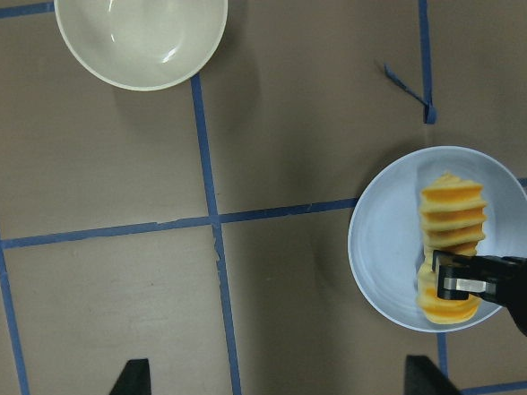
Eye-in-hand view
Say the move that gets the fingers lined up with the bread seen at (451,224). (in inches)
right by 7.6 / up by 0.8
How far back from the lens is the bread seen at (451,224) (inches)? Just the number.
16.2
